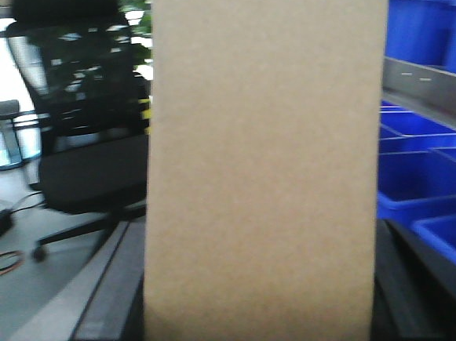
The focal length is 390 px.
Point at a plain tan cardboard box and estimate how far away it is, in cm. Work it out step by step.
Position in the image: (267, 146)
Opposite edges: (150, 150), (376, 155)
Span in the image = √((376 − 150)² + (155 − 150)²) = 226 px
Physical span ≈ 4.7 cm
Distance = focal length × physical span / span in the image = 390 × 4.7 / 226 = 8.1 cm
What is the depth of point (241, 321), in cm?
8.1
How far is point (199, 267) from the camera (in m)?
0.080
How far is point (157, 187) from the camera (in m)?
0.080
